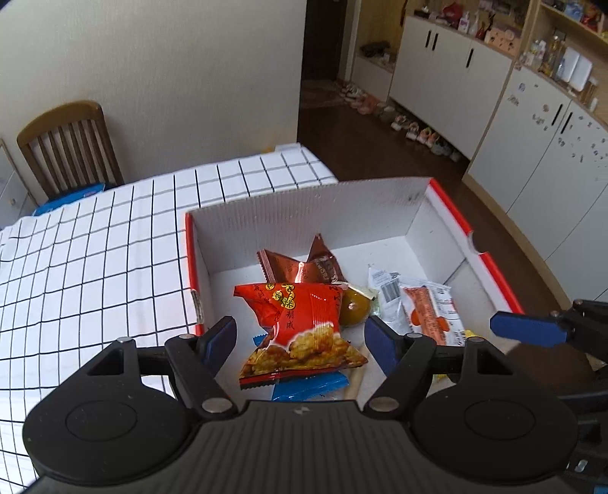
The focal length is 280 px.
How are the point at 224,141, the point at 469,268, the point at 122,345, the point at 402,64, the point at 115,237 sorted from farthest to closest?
the point at 402,64 → the point at 224,141 → the point at 115,237 → the point at 469,268 → the point at 122,345

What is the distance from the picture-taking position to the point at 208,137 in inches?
42.86

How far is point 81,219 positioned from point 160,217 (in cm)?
16.3

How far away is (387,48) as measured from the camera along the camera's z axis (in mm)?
2106

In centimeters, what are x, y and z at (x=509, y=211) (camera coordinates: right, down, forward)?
(131.4, -26.0, 142.5)

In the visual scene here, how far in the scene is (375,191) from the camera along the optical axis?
30.6cm

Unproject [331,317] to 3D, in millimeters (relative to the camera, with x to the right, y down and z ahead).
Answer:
(23, 47, 205)

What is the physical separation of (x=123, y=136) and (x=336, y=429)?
1.212m

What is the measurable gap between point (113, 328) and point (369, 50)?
2.933 meters

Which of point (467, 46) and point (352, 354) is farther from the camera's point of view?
point (467, 46)

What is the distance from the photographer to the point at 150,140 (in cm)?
97.1

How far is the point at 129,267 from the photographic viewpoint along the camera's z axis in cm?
33.1

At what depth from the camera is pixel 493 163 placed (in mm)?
1434

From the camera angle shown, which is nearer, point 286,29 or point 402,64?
point 286,29

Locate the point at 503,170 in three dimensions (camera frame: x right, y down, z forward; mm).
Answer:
(1253, -513, 1373)

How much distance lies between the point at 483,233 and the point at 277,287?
1.673 meters

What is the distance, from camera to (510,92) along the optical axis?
1112 millimetres

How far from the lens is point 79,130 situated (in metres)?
0.727

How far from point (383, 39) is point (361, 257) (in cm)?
293.4

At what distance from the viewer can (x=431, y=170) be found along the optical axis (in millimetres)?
1797

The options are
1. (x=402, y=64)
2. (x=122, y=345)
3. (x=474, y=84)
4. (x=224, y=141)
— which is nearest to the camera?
(x=122, y=345)

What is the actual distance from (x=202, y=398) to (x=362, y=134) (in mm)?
2228

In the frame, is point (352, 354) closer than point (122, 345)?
No
